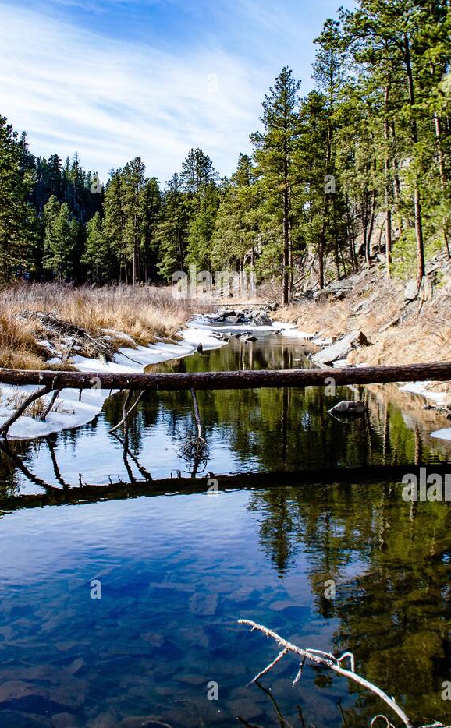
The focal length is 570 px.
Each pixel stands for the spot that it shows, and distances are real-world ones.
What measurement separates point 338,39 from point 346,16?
3.04 ft

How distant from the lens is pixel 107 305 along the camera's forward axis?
23.5 meters

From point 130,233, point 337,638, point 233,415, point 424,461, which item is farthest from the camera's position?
point 130,233

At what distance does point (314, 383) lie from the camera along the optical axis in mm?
9865

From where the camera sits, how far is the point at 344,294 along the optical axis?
121ft

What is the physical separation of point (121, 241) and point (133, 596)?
73301mm

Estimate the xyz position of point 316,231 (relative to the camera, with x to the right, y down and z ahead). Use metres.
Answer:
(6.51, -9.54, 40.19)

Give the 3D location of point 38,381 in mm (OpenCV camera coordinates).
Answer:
(-3242, 286, 9813)

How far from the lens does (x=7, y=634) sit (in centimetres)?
442

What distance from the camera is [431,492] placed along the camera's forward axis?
25.4 ft

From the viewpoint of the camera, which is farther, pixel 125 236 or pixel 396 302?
pixel 125 236

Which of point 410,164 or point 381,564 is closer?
point 381,564

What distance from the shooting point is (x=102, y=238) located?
7782 cm

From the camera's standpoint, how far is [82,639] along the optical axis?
437 cm

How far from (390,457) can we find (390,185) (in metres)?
20.7

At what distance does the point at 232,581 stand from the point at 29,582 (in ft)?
6.02

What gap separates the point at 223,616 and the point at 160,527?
2118 millimetres

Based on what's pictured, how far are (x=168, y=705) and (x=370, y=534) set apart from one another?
3.33 meters

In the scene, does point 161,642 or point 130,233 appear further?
point 130,233

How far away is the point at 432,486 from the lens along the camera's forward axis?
311 inches

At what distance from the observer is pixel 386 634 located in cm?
439

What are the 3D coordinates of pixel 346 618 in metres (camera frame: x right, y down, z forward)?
(0.94, 1.97, 4.61)

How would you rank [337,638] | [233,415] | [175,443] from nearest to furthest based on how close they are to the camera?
[337,638] < [175,443] < [233,415]
